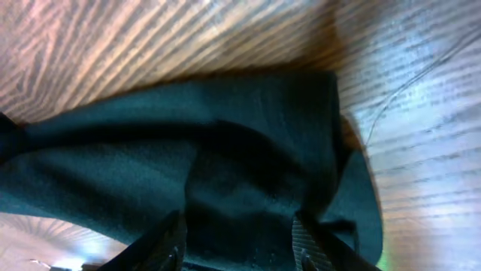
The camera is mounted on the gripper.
My hand camera: how far up or down to the black garment located at column 189, row 152 from my aim? A rough figure will do. Reply in plain English.
Answer:
Approximately 19mm up.
If the hand keeps moving straight where it points, how far until the fingertips are level with the black garment located at column 189, row 152? A rough figure will do. Reply in plain English.
Answer:
Roughly 23mm ahead of the tips.
left or right of the jaws: the black garment located at column 189, row 152
Reply in plain English.
Answer:
The answer is left.
